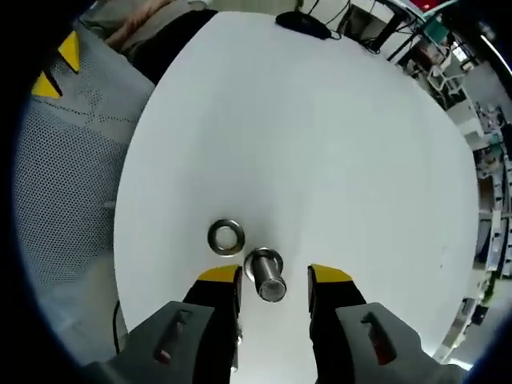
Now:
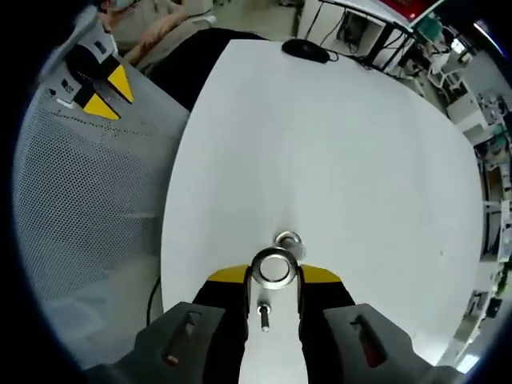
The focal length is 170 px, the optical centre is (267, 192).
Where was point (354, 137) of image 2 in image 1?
[358, 124]
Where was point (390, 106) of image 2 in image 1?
[398, 96]
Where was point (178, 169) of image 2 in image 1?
[129, 155]
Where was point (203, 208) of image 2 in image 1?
[154, 208]
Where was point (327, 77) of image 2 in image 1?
[327, 56]
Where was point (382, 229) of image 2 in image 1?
[385, 242]
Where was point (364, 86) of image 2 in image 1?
[369, 71]
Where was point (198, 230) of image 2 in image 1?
[149, 237]
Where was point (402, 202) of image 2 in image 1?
[408, 208]
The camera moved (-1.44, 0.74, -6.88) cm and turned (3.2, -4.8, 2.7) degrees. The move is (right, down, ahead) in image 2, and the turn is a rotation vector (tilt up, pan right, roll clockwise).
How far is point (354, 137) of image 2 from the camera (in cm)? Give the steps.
In image 1: (358, 124)
Lens distortion: too large to triangulate
Depth by eye ≈ 26.0 cm
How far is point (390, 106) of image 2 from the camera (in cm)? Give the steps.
In image 1: (398, 96)
Lens distortion: too large to triangulate
Depth by eye ≈ 29.0 cm
